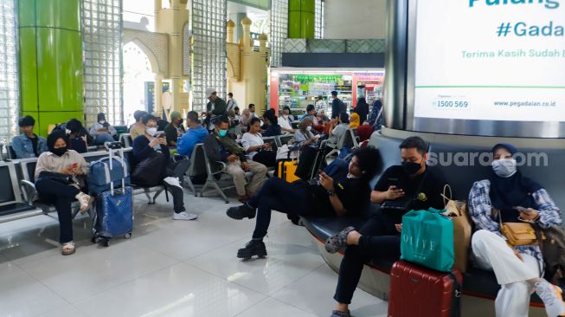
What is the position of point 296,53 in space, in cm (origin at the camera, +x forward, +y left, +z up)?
(1727, -50, 380)

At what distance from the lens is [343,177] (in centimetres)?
439

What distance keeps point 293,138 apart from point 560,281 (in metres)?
6.50

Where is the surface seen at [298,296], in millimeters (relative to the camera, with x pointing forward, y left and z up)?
(3658, -126, -1058)

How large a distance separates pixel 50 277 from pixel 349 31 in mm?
20669

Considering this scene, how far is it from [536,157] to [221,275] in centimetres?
267

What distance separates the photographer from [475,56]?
3738 mm

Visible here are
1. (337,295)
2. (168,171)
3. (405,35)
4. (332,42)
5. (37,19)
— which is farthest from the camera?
(332,42)

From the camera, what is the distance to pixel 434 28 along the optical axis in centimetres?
395

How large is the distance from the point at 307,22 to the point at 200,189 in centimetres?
1536

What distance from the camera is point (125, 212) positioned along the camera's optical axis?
4.91 metres

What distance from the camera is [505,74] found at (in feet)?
12.0

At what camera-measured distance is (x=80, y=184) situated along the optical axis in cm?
507

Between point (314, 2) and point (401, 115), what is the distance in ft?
59.7

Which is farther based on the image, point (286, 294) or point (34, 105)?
point (34, 105)

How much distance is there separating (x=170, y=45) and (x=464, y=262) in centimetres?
1667

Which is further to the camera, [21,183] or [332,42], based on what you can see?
[332,42]

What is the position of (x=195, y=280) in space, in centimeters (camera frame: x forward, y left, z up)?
(396, 72, -101)

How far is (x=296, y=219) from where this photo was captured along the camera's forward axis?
194 inches

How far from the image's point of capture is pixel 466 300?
10.0 ft

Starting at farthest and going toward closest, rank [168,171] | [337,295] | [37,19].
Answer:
[37,19], [168,171], [337,295]

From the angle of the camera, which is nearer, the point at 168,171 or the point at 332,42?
the point at 168,171

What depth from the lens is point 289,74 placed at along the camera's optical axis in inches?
630
